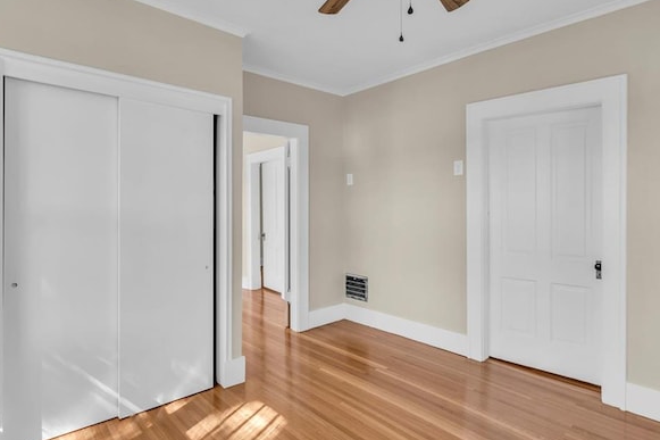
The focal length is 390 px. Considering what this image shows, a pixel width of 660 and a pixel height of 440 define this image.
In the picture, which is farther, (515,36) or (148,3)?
(515,36)

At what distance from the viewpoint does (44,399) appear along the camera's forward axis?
229 centimetres

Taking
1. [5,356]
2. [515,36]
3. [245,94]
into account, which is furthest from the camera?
[245,94]

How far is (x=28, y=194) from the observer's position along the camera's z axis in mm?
2213

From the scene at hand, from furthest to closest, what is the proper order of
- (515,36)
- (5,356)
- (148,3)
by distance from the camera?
(515,36)
(148,3)
(5,356)

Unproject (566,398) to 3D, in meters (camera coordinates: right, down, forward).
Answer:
(1.70, 1.28, 2.77)

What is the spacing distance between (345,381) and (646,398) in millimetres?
2039

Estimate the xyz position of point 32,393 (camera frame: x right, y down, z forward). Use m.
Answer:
(-1.72, 1.00, 2.25)

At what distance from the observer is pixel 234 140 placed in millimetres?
2997

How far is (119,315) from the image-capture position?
8.28 feet

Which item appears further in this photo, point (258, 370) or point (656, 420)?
point (258, 370)

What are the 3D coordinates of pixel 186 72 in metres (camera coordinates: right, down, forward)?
(-1.02, -1.06, 2.76)

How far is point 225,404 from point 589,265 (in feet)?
9.46

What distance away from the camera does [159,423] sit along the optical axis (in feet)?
8.20

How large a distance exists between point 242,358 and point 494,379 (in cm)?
202

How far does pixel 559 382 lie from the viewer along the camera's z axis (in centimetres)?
301

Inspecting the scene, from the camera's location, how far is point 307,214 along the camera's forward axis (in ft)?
14.3

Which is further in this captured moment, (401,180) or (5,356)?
(401,180)

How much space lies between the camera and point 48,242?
2.28m

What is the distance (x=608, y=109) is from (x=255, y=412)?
3204mm

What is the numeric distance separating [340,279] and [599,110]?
3.05m

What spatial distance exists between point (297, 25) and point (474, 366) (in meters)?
3.17

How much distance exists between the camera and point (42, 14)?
2196 millimetres
